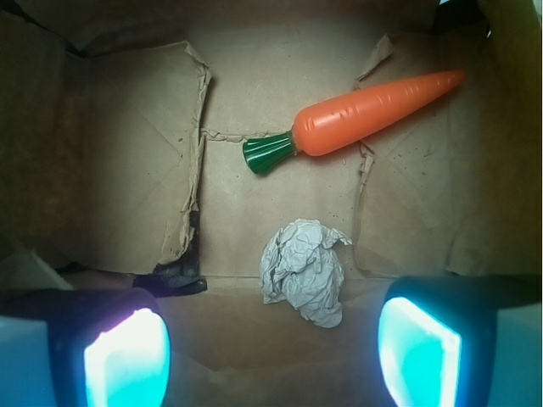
[INFO] the surface at (439, 241)–the surface at (192, 214) distance: 15.3 cm.
[INFO] est. distance the surface at (439, 13) to the surface at (467, 47): 2.6 cm.
[INFO] estimated depth of the surface at (439, 241): 16.4 cm.
[INFO] distance the surface at (411, 260) to the surface at (322, 133): 9.5 cm.
[INFO] camera range to the surface at (439, 13): 15.0 cm.
[INFO] farther of the surface at (192, 214) and the surface at (322, 133): The surface at (192, 214).
[INFO] depth of the surface at (442, 252): 16.4 cm.
